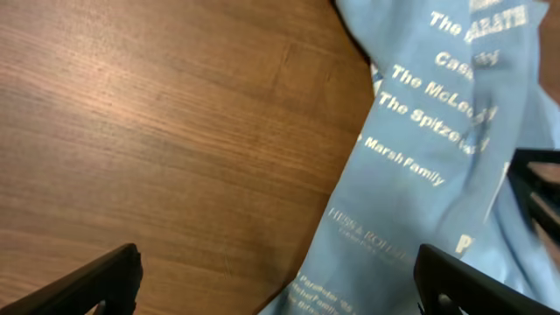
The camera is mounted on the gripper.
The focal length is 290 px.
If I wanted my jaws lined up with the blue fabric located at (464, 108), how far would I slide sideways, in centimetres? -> 12.2 cm to the right
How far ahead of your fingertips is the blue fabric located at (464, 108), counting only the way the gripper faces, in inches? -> 4.4 in
